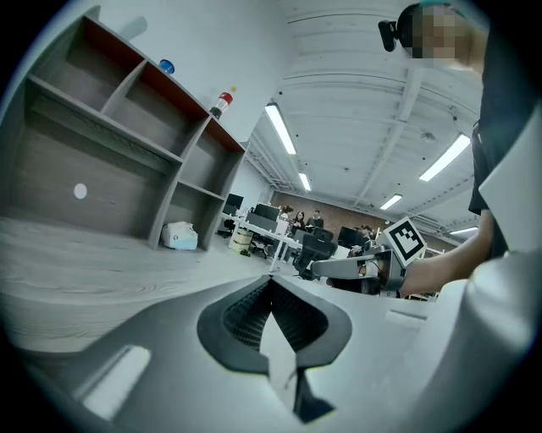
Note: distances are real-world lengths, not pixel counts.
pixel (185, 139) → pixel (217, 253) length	56.5 cm
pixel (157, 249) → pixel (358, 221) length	522.7 cm
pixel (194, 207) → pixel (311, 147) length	292.0 cm
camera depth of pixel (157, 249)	38.1 cm
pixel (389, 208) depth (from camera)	356.6 cm
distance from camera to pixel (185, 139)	43.4 cm
